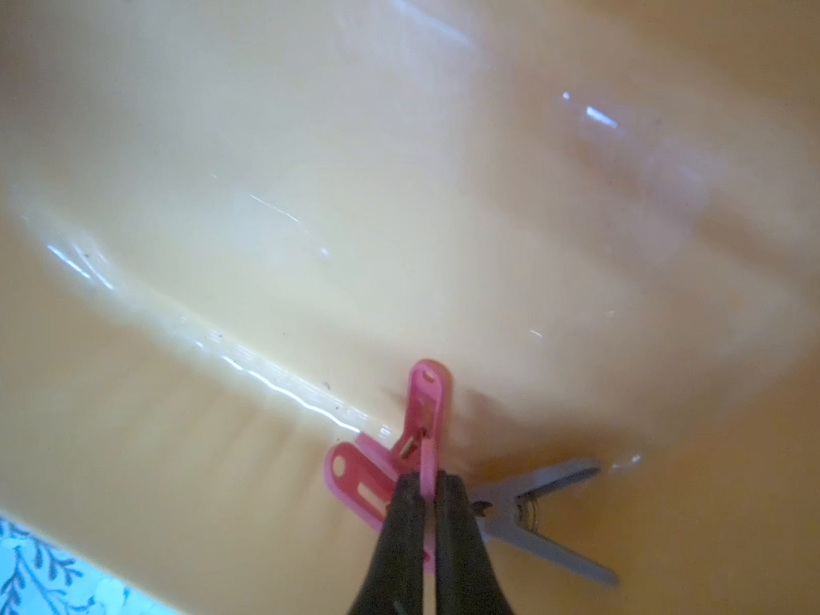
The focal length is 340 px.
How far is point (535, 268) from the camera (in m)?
0.092
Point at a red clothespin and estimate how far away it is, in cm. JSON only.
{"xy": [362, 468], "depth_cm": 11.4}
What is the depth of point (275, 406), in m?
0.128
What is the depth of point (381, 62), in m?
0.079
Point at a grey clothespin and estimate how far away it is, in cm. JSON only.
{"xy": [512, 496], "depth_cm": 12.0}
